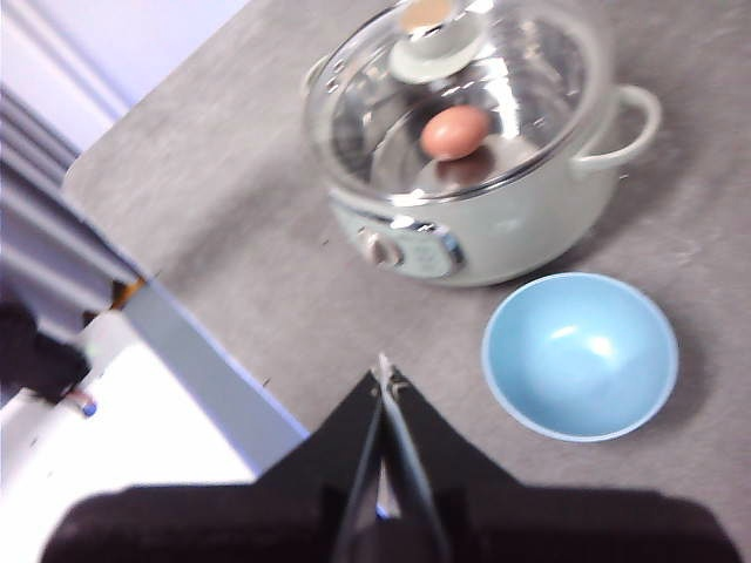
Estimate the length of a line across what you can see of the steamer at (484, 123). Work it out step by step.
True size ≈ 23.4 cm
Edge pixels: (338, 220), (613, 40)
Size in the image = sqrt((613 - 338)^2 + (220 - 40)^2) = 329 px
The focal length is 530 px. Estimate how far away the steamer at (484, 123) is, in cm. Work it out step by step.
Depth = focal length * true size / size in the image = 530 * 23.4 / 329 = 37.7 cm
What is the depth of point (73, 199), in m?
0.749
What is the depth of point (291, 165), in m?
0.633
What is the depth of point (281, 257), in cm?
56.2
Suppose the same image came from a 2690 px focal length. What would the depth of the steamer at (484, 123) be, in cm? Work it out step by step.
Depth = focal length * true size / size in the image = 2690 * 23.4 / 329 = 191.3 cm
